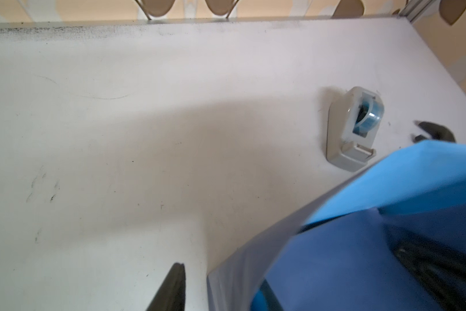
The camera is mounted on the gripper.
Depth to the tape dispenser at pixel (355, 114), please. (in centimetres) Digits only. 29.1
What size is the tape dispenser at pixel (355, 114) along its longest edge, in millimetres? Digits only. 123
